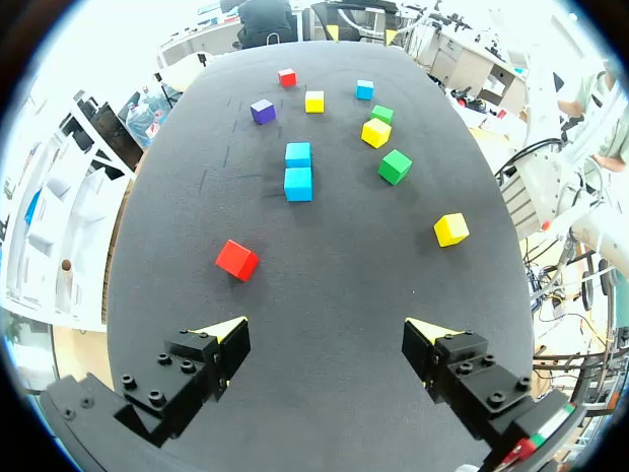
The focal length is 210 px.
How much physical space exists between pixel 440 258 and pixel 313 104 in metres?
0.306

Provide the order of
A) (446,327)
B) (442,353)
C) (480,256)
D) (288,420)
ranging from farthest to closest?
(480,256) > (446,327) > (288,420) > (442,353)

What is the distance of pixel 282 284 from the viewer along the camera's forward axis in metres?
0.224

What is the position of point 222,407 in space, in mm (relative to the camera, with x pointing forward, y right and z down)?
(168, -109, 193)

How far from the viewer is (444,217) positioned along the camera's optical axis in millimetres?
217

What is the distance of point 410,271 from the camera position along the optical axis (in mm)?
223

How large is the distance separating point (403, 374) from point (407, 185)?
0.237m

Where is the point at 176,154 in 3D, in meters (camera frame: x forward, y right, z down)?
(0.312, -0.255, -0.150)

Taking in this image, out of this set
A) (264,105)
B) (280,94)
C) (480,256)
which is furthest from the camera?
(280,94)

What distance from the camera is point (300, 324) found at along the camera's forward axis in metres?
0.207

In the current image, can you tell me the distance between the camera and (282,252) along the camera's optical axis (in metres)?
0.237

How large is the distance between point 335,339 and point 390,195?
7.37 inches

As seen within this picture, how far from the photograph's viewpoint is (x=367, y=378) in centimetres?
18.2

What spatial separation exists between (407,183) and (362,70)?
1.198ft

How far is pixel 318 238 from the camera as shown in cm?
24.2

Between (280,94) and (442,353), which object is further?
(280,94)

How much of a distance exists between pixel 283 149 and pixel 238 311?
0.747ft

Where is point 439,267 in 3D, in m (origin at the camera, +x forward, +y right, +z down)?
(0.223, 0.150, 0.037)

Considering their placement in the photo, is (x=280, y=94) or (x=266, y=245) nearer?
(x=266, y=245)

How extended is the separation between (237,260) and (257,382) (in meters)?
0.133

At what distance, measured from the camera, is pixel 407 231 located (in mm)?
242

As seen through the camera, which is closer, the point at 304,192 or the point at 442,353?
the point at 442,353

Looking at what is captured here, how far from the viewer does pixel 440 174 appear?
276mm
